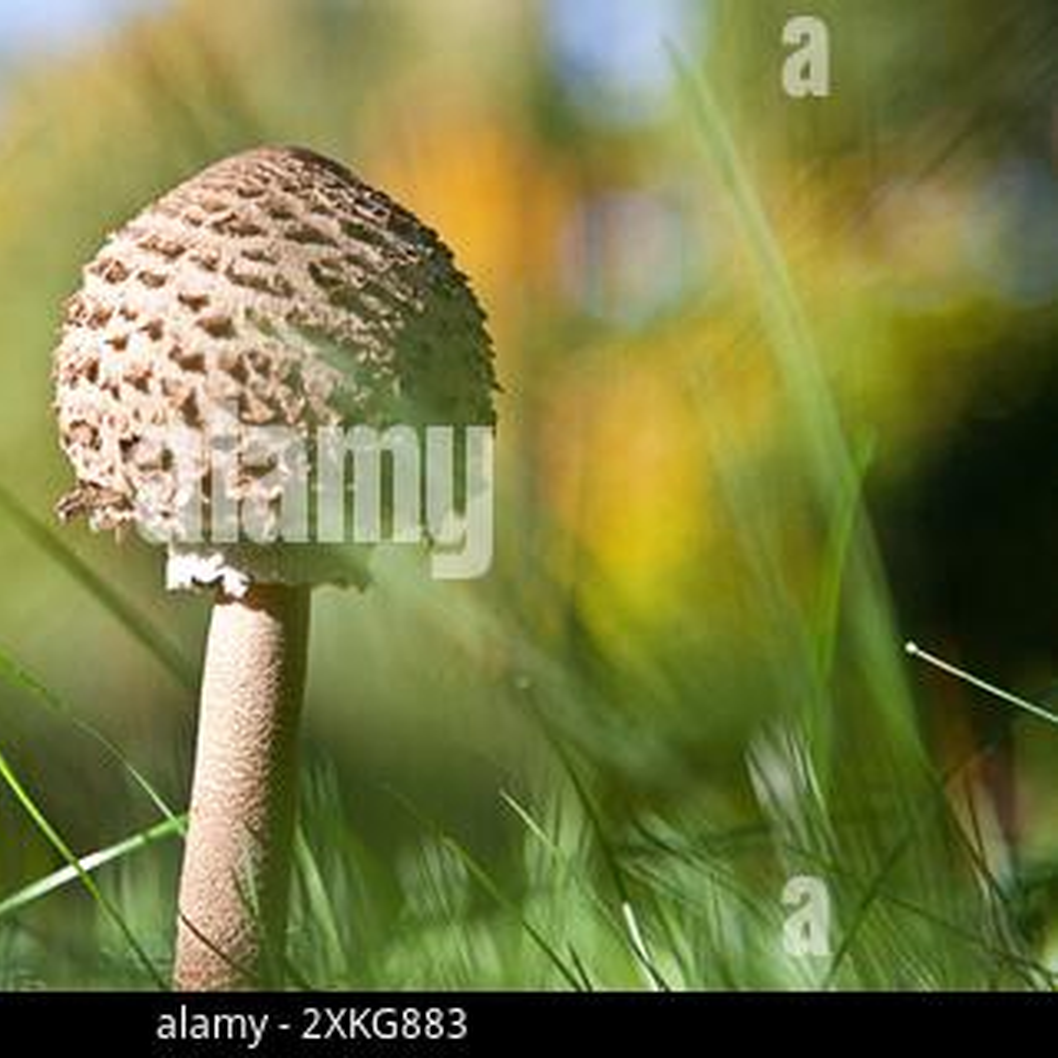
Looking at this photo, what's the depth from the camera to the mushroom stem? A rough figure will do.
412 mm

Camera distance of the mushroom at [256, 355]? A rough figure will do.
378 mm

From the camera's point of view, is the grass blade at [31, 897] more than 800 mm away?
no

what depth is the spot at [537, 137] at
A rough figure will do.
537 mm

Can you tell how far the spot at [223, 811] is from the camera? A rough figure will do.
413 mm

